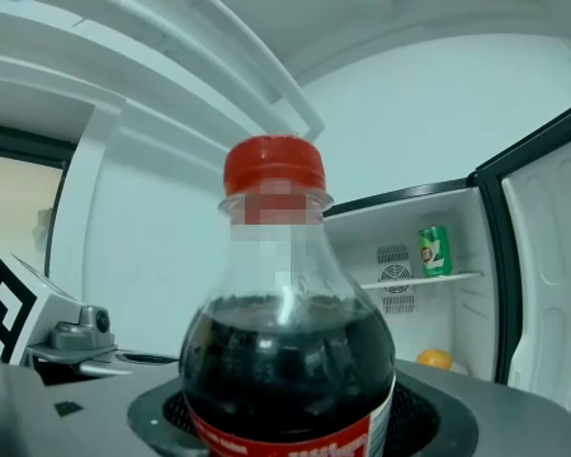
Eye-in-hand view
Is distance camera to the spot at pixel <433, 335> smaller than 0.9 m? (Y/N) Y
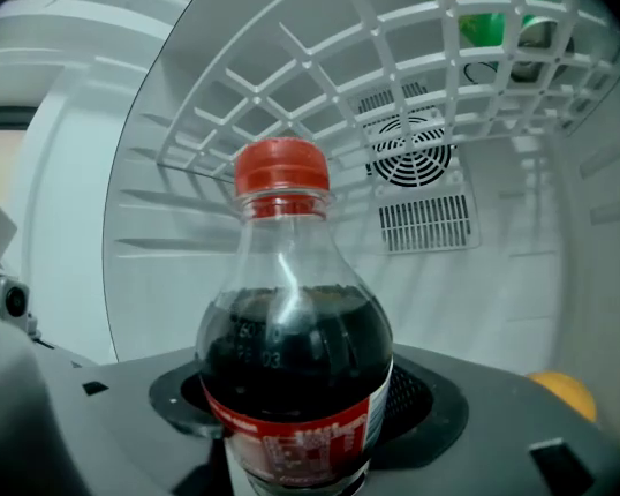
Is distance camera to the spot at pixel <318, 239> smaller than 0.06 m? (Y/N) N
